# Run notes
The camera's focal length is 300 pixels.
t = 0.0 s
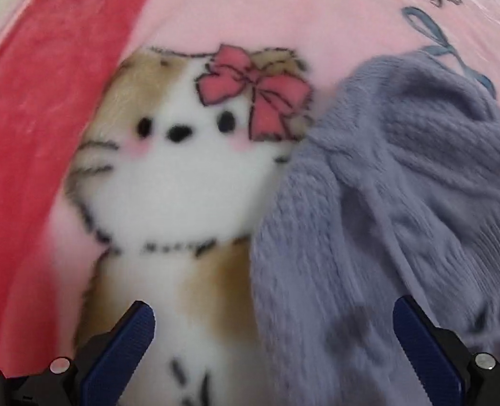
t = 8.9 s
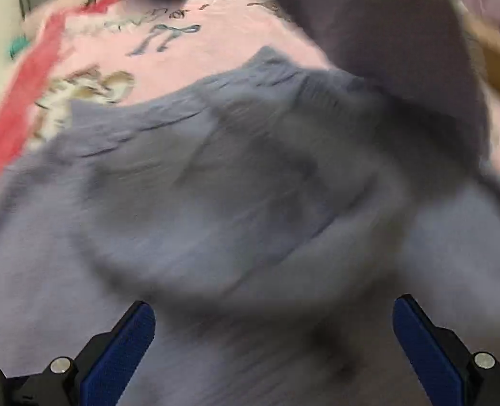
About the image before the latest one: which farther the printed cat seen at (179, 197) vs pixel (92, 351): The printed cat seen at (179, 197).
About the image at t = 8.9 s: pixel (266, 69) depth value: 30.6 cm.
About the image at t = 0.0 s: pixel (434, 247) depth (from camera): 11.5 cm.
